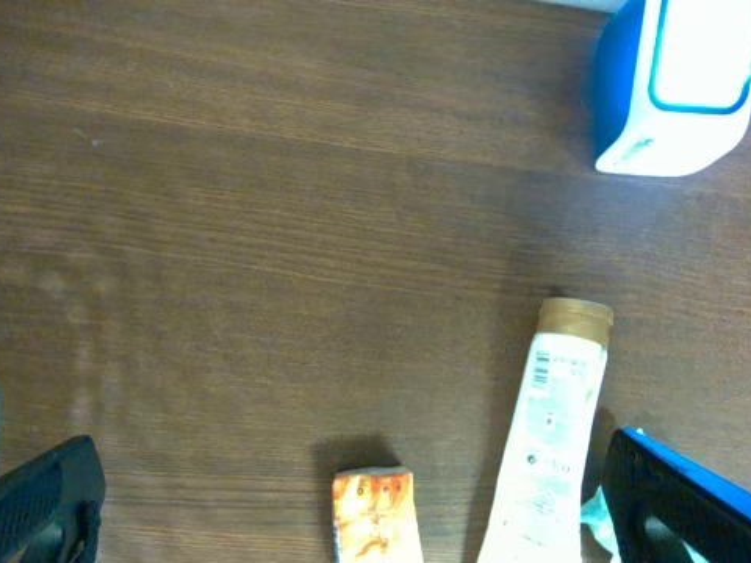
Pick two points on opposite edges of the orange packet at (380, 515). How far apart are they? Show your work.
Real span ≈ 5.4 cm
Endpoints: (332, 518), (414, 514)
Apparent span = √((414 - 332)² + (518 - 514)²) = 82 px
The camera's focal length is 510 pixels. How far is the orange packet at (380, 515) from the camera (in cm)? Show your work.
Distance from the camera = focal length × real span / apparent span = 510 × 5.4 / 82 = 33.6 cm
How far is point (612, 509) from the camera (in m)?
0.093
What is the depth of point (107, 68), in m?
0.378
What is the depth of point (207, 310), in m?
0.361
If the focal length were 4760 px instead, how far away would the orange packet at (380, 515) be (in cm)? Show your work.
Distance from the camera = focal length × real span / apparent span = 4760 × 5.4 / 82 = 313.5 cm
